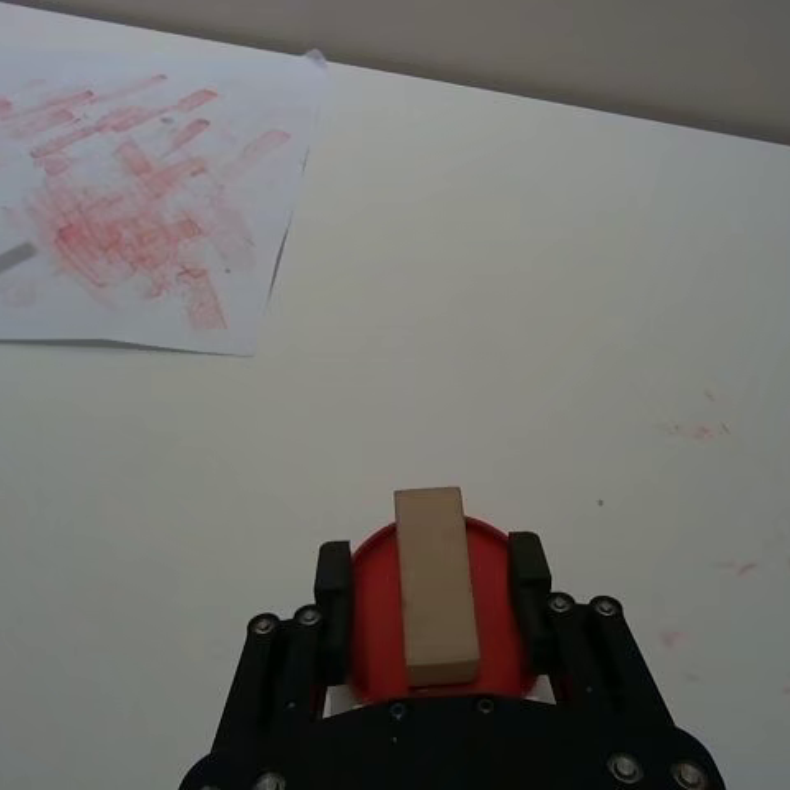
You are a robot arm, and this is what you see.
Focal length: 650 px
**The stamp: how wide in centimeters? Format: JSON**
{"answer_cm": 1.6}

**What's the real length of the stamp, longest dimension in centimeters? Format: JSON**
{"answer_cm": 4.6}

